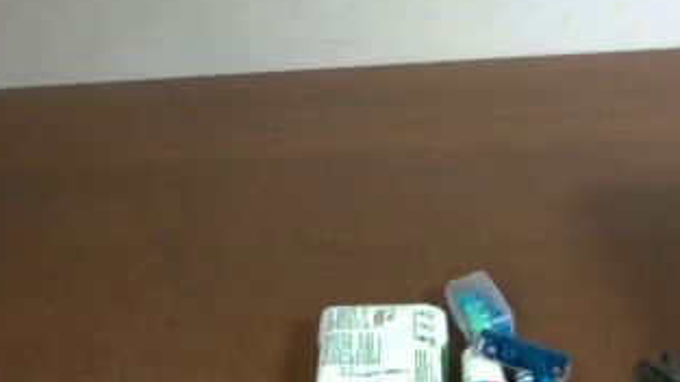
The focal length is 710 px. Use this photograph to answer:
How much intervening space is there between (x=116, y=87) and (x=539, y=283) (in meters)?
0.42

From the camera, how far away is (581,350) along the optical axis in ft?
1.10

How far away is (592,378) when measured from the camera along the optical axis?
12.63 inches

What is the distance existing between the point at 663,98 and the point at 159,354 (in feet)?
1.33

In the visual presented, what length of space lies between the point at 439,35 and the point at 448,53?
0.02 meters

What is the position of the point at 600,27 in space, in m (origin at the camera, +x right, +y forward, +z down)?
(0.216, 0.597, -0.137)

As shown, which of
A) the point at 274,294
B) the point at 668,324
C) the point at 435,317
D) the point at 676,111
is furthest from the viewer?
the point at 676,111

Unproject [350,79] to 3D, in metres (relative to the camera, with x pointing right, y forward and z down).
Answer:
(0.008, 0.601, -0.096)

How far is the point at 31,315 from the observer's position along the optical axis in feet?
1.23

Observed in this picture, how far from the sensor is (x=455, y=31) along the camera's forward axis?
0.60m

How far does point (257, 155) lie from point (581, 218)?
22.0 cm

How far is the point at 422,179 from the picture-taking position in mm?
462

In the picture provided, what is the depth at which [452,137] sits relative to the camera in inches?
19.92

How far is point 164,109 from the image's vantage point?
0.58m

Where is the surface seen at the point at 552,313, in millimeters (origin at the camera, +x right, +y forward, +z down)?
(103, 355, 59)

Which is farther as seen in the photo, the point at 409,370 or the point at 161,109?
the point at 161,109

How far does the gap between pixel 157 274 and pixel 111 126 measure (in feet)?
0.67

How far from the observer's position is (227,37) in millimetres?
611

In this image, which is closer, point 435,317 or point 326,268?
point 435,317

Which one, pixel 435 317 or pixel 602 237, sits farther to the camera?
pixel 602 237

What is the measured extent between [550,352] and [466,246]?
0.10 metres

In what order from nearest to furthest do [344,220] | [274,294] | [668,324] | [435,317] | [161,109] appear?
1. [435,317]
2. [668,324]
3. [274,294]
4. [344,220]
5. [161,109]

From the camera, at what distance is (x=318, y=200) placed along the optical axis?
0.45 meters
